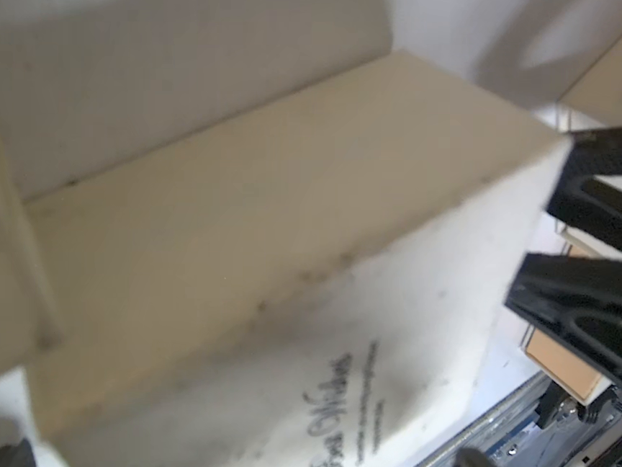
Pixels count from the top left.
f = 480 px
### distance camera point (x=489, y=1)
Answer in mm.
Depth: 105 mm.

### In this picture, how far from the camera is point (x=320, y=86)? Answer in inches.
The depth is 3.5 in.

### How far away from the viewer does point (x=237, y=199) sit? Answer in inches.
The camera is 2.8 in from point (x=237, y=199).

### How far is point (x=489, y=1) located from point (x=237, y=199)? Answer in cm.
It's about 7.2 cm.

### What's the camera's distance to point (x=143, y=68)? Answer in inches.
Its depth is about 2.6 in.

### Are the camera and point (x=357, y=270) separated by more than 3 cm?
yes

